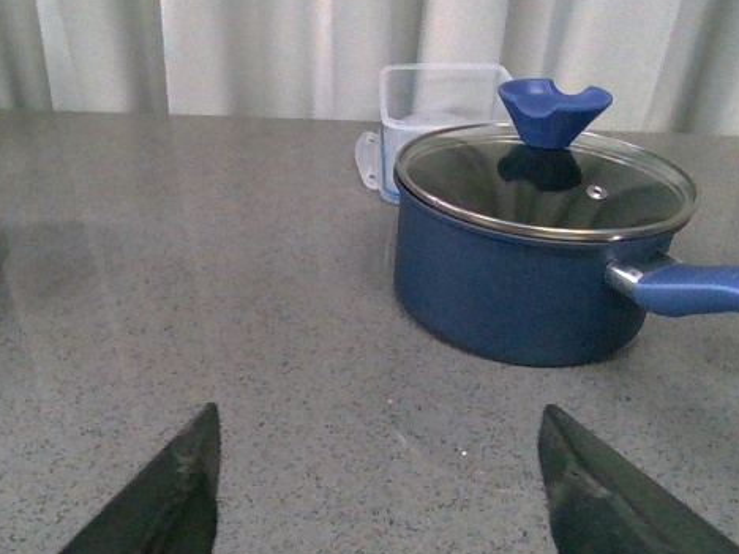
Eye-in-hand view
Estimate how far pixel <693, 550> lies from pixel <288, 243> in the physical scene. I need it in cm.
43 cm.

what depth is pixel <288, 243> at
I need it in cm.
49 cm.

Under 49 cm from the camera, pixel <474, 60>?
No.

Compared with pixel <202, 171>, is pixel <212, 490> closer to the camera?
Yes.

I'm wondering how far pixel <435, 134> is from pixel <700, 119>. I need it in cm.
52 cm.

What's the distance from my viewpoint to pixel <700, 119>? I need it in cm.
80 cm.

Find the distance between pixel <212, 490> and pixel <474, 60>. I need it in cm.
70 cm.

How far back from the lens is pixel <693, 550>? I need it in cm.
7 cm.

